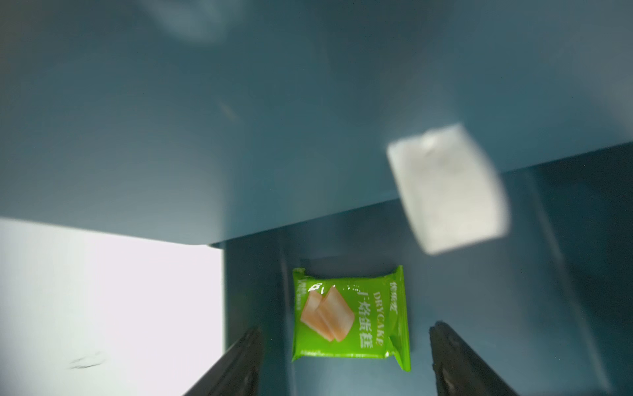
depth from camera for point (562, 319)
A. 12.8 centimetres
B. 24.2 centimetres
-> A. 12.8 centimetres
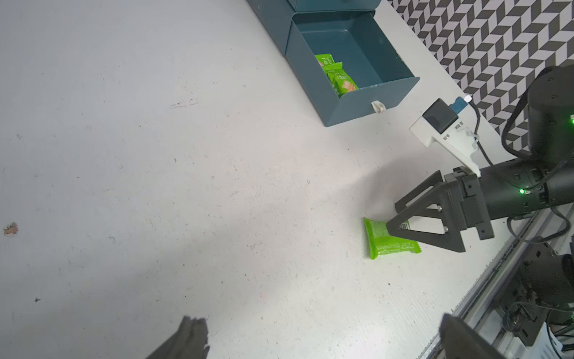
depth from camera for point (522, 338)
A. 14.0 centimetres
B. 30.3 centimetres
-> B. 30.3 centimetres
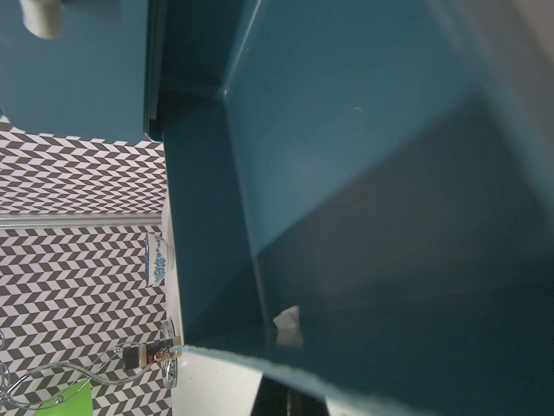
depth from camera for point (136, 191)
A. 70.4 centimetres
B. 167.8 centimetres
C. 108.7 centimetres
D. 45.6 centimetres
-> A. 70.4 centimetres
